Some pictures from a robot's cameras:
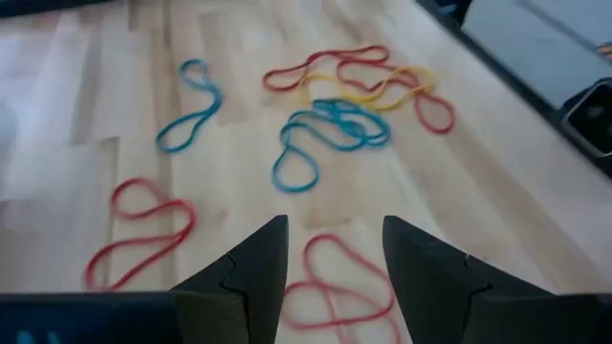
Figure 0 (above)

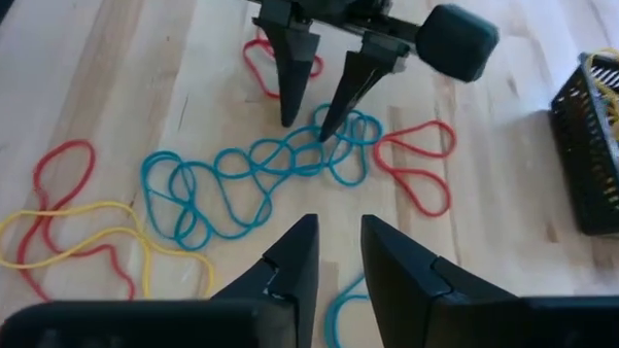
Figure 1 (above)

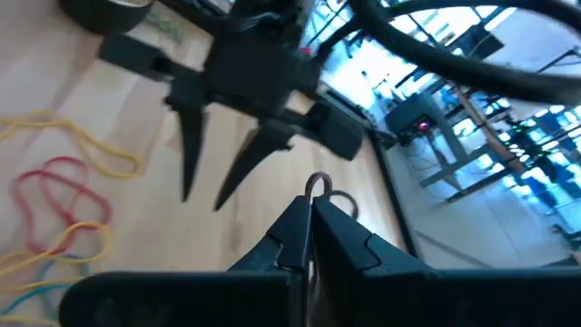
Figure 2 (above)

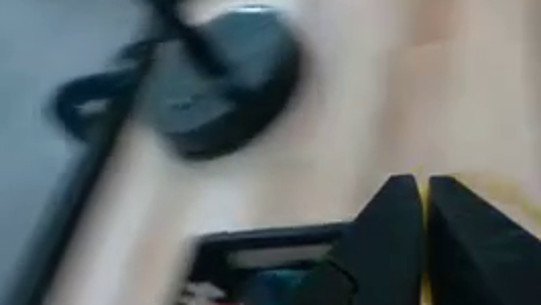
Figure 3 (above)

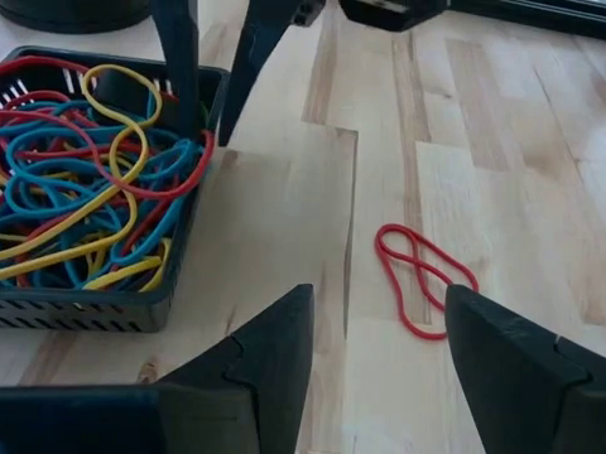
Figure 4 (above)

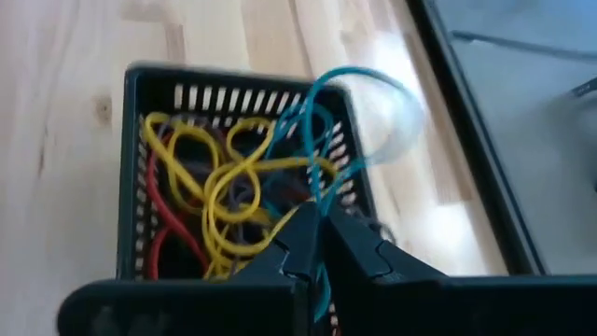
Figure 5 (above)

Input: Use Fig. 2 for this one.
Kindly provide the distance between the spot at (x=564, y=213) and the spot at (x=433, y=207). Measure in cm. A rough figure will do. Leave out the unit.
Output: 190
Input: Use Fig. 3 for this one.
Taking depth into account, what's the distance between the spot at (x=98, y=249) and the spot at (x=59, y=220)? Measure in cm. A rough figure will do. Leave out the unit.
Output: 4
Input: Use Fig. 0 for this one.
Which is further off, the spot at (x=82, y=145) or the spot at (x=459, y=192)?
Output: spot at (x=82, y=145)
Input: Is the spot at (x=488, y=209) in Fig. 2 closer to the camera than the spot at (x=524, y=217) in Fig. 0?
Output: no
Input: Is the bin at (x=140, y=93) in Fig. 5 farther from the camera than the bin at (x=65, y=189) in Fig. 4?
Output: no
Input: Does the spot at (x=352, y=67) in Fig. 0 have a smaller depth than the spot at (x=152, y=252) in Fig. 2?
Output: no
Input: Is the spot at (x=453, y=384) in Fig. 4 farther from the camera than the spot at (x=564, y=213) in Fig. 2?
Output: no
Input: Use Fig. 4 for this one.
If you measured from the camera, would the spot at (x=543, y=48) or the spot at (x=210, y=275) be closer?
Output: spot at (x=210, y=275)
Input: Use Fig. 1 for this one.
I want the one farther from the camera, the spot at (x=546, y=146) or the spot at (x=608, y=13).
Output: spot at (x=608, y=13)
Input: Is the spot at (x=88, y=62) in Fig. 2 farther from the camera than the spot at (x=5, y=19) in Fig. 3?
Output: no
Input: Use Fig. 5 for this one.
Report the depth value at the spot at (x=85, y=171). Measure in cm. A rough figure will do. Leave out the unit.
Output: 16
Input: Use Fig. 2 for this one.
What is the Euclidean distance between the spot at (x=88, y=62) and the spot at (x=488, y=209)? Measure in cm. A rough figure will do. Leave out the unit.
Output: 455
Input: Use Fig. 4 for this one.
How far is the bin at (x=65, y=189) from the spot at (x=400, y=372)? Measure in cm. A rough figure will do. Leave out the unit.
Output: 16
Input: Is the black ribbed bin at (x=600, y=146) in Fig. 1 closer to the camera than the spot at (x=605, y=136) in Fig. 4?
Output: yes
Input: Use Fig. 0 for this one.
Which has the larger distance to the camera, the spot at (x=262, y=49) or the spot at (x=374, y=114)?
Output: spot at (x=262, y=49)
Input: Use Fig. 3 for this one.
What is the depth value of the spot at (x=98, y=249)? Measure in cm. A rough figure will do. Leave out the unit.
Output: 46
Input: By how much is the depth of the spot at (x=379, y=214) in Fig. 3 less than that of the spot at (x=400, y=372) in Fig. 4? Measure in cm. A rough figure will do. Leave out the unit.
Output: 10
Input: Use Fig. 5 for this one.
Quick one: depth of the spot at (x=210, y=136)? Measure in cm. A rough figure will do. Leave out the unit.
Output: 16
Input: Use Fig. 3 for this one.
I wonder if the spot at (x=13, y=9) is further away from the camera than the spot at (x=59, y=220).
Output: yes
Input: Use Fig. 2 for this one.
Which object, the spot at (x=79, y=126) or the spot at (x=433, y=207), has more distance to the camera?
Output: spot at (x=433, y=207)
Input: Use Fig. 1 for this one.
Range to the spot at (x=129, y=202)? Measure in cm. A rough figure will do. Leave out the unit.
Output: 22
